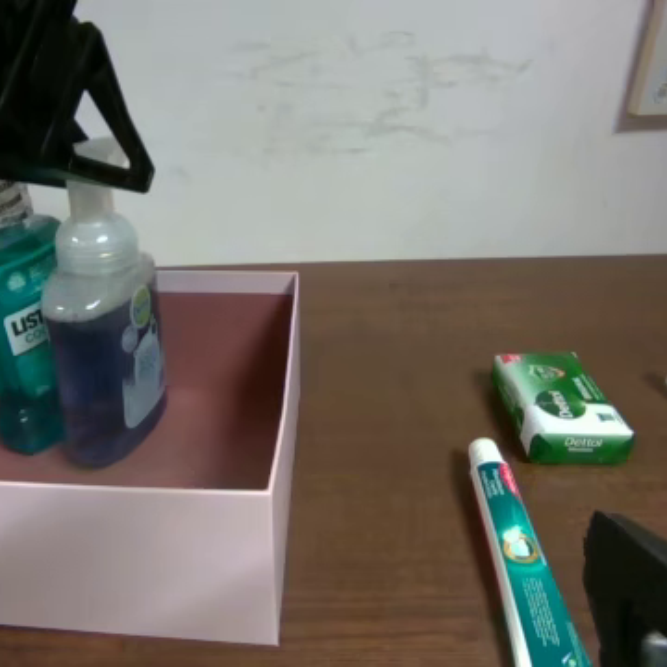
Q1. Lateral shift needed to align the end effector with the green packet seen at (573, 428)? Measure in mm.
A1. right: 174mm

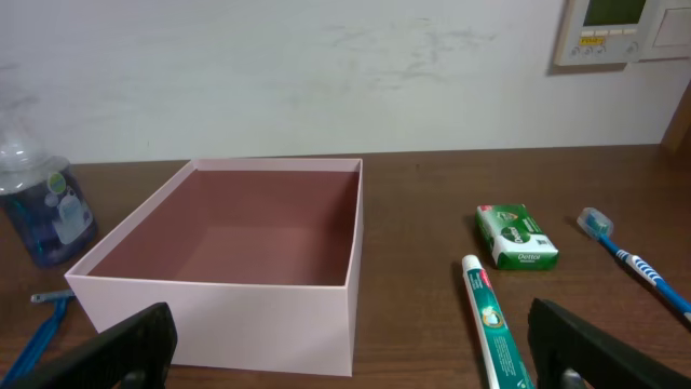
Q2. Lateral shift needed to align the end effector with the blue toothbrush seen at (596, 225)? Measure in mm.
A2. right: 281mm

